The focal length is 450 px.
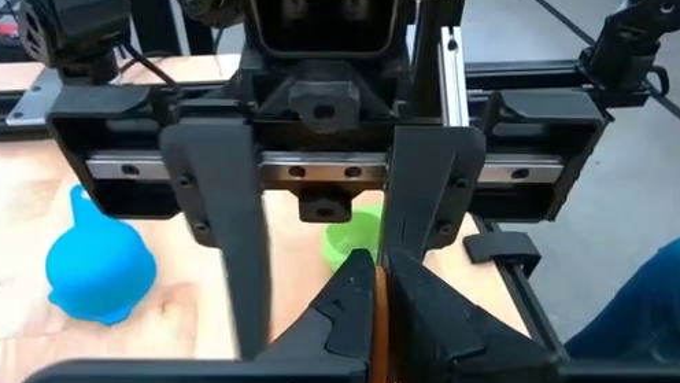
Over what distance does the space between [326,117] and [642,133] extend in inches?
87.37

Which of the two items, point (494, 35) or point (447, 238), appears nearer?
point (447, 238)

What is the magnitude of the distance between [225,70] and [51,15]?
216mm

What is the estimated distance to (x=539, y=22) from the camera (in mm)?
2767

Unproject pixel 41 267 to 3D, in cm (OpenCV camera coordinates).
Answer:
(-23.3, 5.9, 33.9)

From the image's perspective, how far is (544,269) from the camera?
134.4 centimetres

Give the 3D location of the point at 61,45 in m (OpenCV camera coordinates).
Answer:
(-0.257, -0.134, 0.403)

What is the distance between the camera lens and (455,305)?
0.075 metres

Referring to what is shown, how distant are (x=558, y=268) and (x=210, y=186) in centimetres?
142.7

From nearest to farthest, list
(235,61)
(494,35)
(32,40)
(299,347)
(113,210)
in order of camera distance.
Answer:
(299,347) < (113,210) < (32,40) < (235,61) < (494,35)

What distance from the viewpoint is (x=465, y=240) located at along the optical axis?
0.365 metres

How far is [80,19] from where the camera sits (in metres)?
0.394

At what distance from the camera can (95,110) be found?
0.134 meters

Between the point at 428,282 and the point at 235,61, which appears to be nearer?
the point at 428,282

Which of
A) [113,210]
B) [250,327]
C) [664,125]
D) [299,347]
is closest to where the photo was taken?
[299,347]

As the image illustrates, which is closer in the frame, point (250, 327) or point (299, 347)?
point (299, 347)

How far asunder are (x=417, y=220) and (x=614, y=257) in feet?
5.000

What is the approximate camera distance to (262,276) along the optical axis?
127 mm

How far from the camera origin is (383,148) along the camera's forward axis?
15.2 cm

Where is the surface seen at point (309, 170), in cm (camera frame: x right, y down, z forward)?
(-1.1, -0.7, 15.3)

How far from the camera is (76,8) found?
38.7cm

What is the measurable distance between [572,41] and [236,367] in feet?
9.853

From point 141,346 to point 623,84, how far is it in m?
0.564
